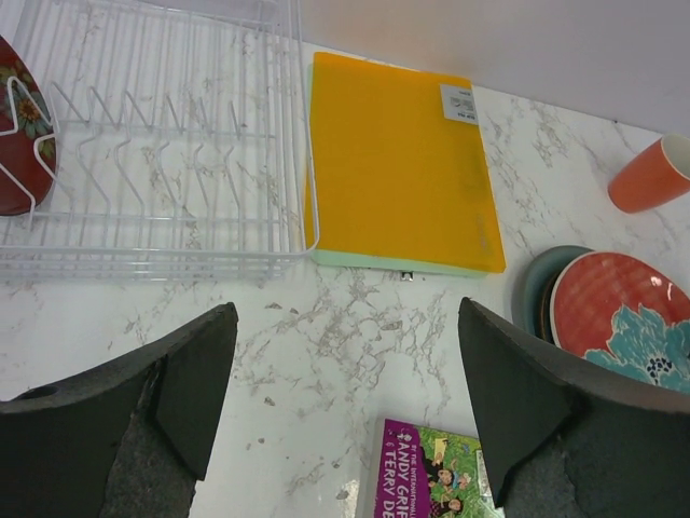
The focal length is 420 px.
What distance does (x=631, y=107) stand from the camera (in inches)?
27.63

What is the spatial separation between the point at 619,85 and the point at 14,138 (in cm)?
79.5

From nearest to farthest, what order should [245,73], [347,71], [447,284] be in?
[447,284] → [245,73] → [347,71]

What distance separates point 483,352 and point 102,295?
0.37m

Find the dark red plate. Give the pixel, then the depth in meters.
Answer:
(19, 140), 0.366 meters

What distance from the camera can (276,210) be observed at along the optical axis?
469mm

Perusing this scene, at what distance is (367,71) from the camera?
1.931 feet

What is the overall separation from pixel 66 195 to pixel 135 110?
0.13m

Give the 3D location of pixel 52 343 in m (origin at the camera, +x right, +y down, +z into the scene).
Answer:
(-0.254, 0.071, 0.355)

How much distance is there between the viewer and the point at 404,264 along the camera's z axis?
0.47 meters

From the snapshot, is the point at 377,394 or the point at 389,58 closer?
the point at 377,394

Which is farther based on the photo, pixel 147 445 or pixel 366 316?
pixel 366 316

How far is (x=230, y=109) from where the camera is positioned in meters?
0.51

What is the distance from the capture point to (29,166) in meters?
0.37

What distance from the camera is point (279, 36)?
58.0cm

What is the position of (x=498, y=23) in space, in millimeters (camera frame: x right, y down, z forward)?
(199, -321, 565)

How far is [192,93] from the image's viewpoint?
1.647ft

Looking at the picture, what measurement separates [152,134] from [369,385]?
0.36 m
